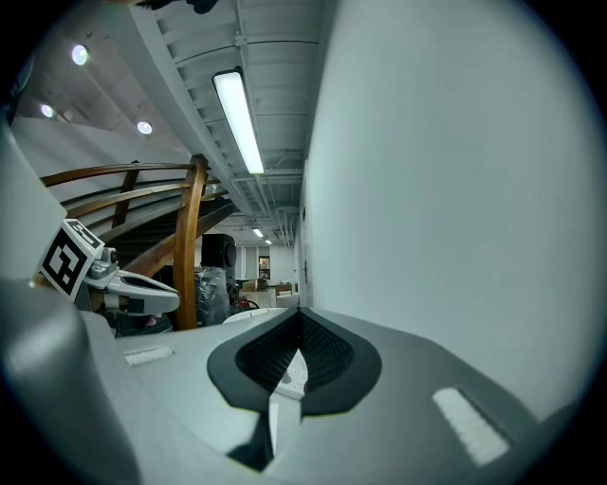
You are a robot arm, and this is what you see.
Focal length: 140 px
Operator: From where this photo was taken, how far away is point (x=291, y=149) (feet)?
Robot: 5.4 feet
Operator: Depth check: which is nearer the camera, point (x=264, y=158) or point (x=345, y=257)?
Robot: Point (x=345, y=257)
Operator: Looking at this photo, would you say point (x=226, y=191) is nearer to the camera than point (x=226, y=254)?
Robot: Yes
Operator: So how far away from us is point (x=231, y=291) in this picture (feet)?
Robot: 8.5 feet
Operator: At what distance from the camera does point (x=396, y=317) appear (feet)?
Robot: 0.8 feet
